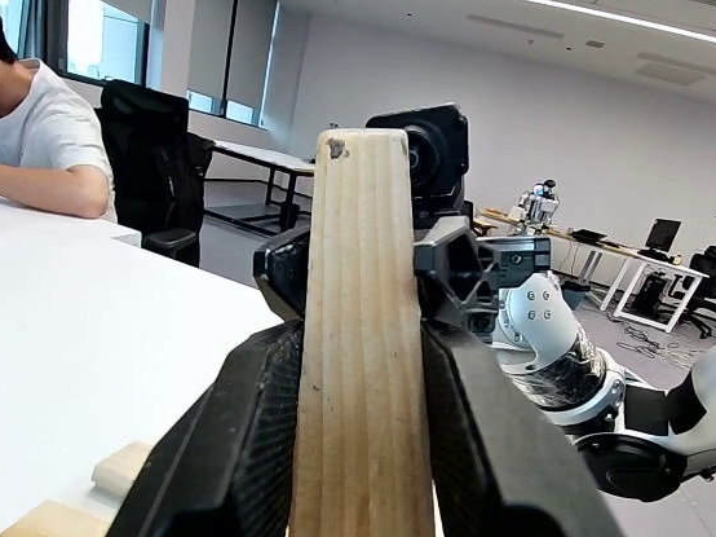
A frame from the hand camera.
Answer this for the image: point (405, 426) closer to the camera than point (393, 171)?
yes
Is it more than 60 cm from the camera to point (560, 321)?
no
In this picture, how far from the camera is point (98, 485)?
about 25.5 cm
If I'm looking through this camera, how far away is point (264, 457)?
about 5.9 cm
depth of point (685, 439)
about 27.1 cm
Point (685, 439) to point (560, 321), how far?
about 12.2 cm
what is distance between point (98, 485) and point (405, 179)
about 29.7 cm
